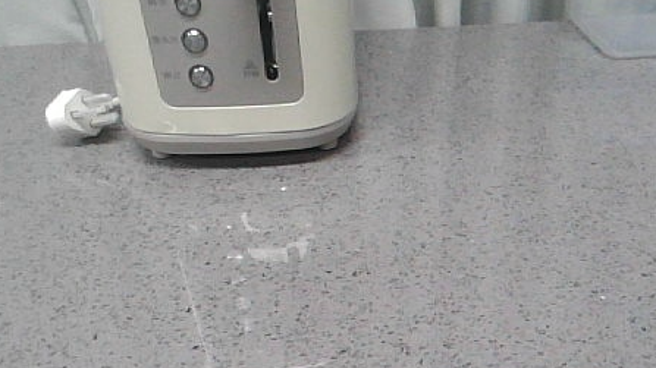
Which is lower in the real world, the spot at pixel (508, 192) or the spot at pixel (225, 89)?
the spot at pixel (508, 192)
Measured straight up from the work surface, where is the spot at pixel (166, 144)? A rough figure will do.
2 centimeters
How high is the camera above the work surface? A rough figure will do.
23 centimeters
